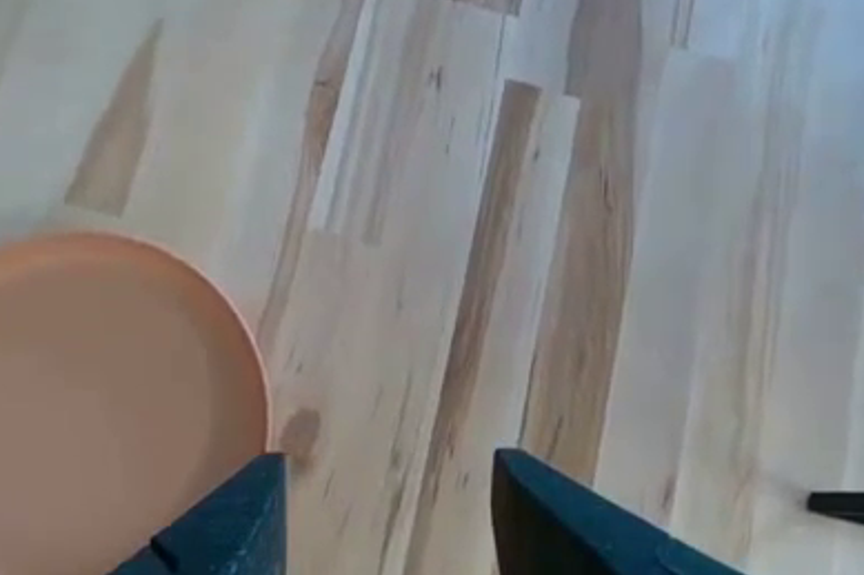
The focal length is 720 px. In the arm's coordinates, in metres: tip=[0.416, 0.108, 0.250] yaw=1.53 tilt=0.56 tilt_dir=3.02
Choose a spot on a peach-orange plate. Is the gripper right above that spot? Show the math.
Peach-orange plate: pixel (67, 411)
Spot straight below the gripper: (320, 496)
Gap right in the picture ≈ -0.126 m
Gap up in the picture ≈ 0.040 m
Picture right, in the arm's axes = (cos(yaw), sin(yaw)) = (cos(1.53), sin(1.53)) = (0.041, 0.999)
Picture up, in the arm's axes = (-sin(yaw), cos(yaw)) = (-0.999, 0.041)
Move = gap right · picture right + gap up · picture up = -0.126 · (0.041, 0.999) + 0.040 · (-0.999, 0.041) = (-0.045, -0.124) m
Goal = tip + move = (0.416, 0.108) + (-0.045, -0.124) = (0.371, -0.016) m
Distance to move = √((-0.045)² + (-0.124)²) = 0.132 m
Lined up (within 0.02 m)? 0.132 ≥ 0.02, so no
